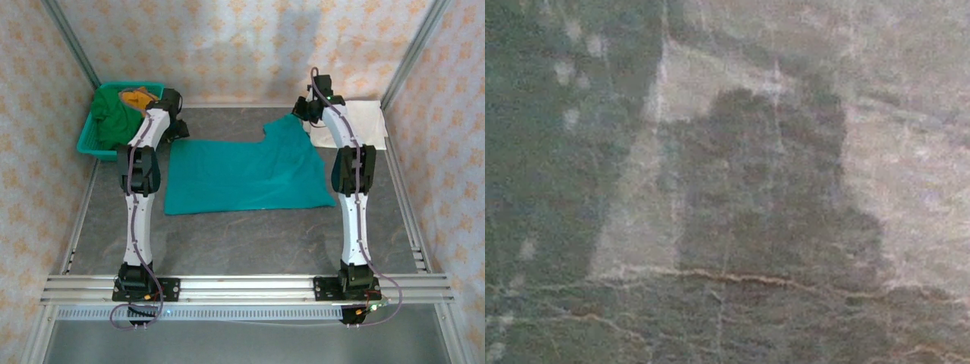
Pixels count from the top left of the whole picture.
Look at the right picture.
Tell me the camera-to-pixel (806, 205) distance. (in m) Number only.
0.102
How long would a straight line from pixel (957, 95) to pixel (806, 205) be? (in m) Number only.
0.029
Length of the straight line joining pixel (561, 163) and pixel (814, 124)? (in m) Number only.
0.040
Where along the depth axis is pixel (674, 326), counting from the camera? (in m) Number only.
0.103
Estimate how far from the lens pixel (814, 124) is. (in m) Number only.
0.101
